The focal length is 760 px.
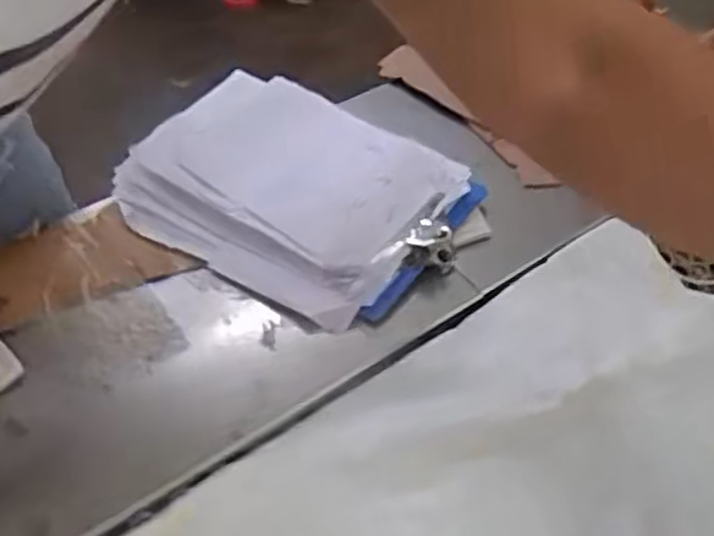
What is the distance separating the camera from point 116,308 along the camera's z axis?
0.50 m

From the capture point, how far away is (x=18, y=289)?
1.679 ft

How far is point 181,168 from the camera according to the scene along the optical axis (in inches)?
21.70

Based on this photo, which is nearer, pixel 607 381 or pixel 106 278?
pixel 607 381

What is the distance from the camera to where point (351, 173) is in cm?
57.0

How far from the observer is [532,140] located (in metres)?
0.33

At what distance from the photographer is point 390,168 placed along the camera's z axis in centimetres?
57.4

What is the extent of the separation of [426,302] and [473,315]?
0.03 metres

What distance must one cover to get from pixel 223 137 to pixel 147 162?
5.9 centimetres

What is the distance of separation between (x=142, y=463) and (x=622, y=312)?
0.31 metres

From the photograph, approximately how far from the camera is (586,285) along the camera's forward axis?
0.51 meters

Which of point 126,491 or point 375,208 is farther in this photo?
point 375,208

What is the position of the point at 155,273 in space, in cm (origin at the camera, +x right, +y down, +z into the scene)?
(-13.8, 0.4, 52.3)

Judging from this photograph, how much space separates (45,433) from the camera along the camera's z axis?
0.44 meters

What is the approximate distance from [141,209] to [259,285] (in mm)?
112

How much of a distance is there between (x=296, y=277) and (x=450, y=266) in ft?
0.36

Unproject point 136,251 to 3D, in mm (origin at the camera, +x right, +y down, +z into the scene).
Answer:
(-155, -12, 534)

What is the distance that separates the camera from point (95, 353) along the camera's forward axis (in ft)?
1.56

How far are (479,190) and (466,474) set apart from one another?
0.720ft

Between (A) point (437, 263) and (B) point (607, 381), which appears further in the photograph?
(A) point (437, 263)

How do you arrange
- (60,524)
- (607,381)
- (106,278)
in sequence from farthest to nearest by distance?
(106,278)
(607,381)
(60,524)

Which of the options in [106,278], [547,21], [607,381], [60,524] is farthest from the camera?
[106,278]

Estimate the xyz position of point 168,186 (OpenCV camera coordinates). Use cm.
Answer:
(-13.6, -5.8, 54.8)
